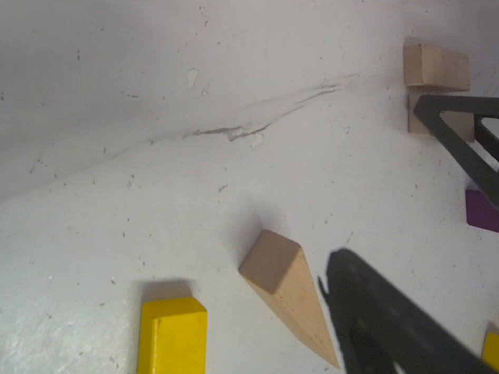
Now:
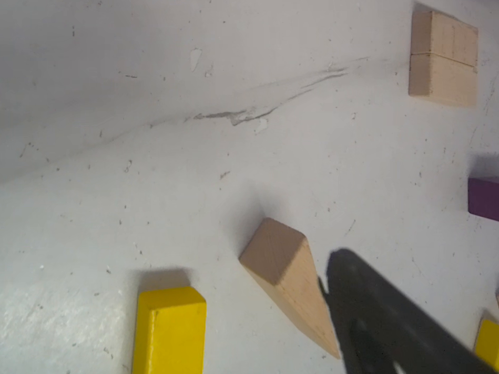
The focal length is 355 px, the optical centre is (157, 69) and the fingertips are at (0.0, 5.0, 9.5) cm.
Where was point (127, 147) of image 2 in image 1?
[129, 162]
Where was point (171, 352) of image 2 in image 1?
[173, 360]
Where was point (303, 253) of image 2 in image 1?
[299, 263]
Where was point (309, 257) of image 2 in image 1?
[305, 266]
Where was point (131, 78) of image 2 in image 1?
[132, 97]
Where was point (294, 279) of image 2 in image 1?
[291, 287]
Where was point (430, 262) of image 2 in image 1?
[431, 274]
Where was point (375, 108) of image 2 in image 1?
[368, 123]
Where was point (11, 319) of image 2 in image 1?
[22, 327]
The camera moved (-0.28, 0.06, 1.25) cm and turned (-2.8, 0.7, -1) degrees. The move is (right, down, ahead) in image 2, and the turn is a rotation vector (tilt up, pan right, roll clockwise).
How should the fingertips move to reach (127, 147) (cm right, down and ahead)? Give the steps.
In image 1: (129, 162)
Lens distortion: small
Corrected for the turn = (129, 162) rotated by (2.8, -0.7, 1) degrees = (124, 143)
Parallax in y = 143 - 147 = -4 px, too small to triangulate
Depth by eye ≈ 16.6 cm
Right of the camera ≈ -1.4 cm
Down from the camera ≈ 3.4 cm
Offset = (right, down, depth) - fingertips = (-1.4, 3.4, 16.6) - (0.0, 5.0, 9.5) = (-1.4, -1.6, 7.1) cm
Would closing now pinch that exact spot? no
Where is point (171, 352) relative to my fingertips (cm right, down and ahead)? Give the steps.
In image 1: (173, 360)
Lens distortion: small
Corrected for the turn = (173, 360) rotated by (2.8, -0.7, 1) degrees = (163, 332)
Parallax in y = 332 - 352 = -20 px
Pixels from centre = 332 - 69 = 263 px
Depth = (focal length * move down - pixels from centre * move ahead) / parallax = (355 * 0.06 - 263 * 1.25) / (-20) = (21.3 - 328.75) / (-20) = -307.45 / (-20) = 15.4 cm
Right of the camera ≈ 0.6 cm
Down from the camera ≈ 11.5 cm
Offset = (right, down, depth) - fingertips = (0.6, 11.5, 15.4) - (0.0, 5.0, 9.5) = (0.6, 6.5, 5.9) cm
Would closing now pinch that exact spot? no
